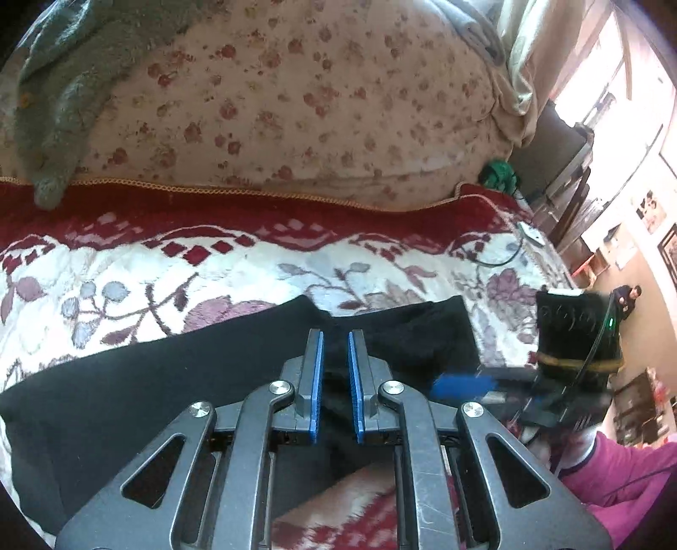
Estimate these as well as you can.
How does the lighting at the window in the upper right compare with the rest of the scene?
The window area is overexposed and much brighter than the rest of the scene.

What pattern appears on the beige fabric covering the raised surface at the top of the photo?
Small reddish floral print

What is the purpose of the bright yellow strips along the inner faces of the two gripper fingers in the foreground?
The strips along the inner faces of the gripper fingers are blue, not yellow, and their purpose is not stated in the image.

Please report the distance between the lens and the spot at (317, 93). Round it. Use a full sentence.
The spot at (317, 93) is at a depth of 0.36 metres.

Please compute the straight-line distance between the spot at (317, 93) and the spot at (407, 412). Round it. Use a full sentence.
In the real scene, the spot at (317, 93) and the spot at (407, 412) are separated by 0.46 metres, point to point.

